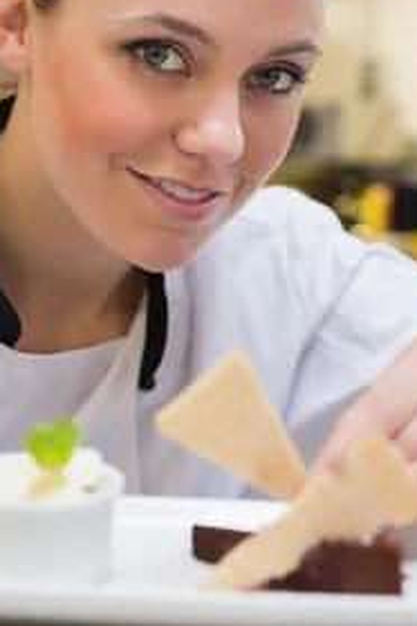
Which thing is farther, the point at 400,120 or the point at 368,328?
the point at 400,120

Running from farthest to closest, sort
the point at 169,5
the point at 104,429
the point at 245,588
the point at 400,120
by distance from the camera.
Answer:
1. the point at 400,120
2. the point at 104,429
3. the point at 169,5
4. the point at 245,588

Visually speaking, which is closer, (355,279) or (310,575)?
(310,575)

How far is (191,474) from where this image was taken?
1.10m

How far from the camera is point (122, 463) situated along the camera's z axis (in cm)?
107

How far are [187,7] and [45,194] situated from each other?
31 cm

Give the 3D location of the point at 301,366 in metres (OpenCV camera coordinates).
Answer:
(0.09, 0.05, 1.20)

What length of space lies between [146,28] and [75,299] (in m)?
0.37

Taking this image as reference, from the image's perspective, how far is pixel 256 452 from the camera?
0.64 meters

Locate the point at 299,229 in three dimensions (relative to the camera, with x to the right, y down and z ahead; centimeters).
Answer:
(9, -8, 121)

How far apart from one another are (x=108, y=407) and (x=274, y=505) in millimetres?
324

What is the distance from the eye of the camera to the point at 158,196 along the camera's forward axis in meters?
0.86

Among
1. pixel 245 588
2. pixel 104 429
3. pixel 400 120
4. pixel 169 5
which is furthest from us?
pixel 400 120

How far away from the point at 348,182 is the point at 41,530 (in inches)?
135

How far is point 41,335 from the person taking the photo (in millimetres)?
1089

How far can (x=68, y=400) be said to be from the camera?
41.7 inches

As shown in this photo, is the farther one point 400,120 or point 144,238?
point 400,120

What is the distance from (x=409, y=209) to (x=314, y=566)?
3.13m

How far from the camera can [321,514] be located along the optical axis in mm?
598

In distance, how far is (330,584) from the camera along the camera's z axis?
1.98 feet

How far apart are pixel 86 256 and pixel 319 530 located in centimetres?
53

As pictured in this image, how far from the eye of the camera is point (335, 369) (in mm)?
1173

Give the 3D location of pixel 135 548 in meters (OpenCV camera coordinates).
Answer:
(-0.04, 0.13, 0.68)
